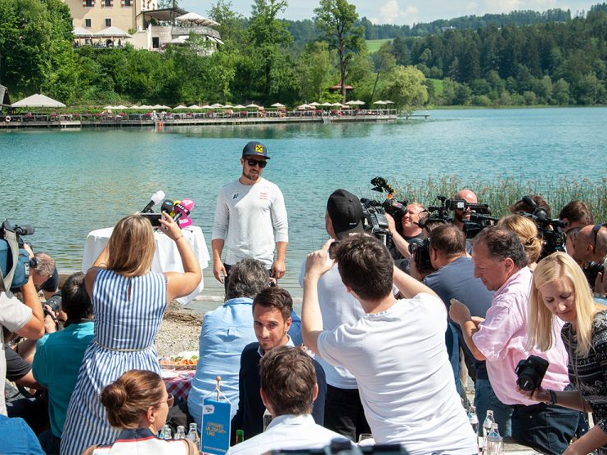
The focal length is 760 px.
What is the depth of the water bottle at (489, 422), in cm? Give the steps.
Opposite edges: (487, 410), (487, 435)
True size ≈ 11.4 cm
Size in the image = 435 − 410 = 25 px
Depth = focal length × true size ÷ size in the image = 760 × 11.4 ÷ 25 = 346.6 cm
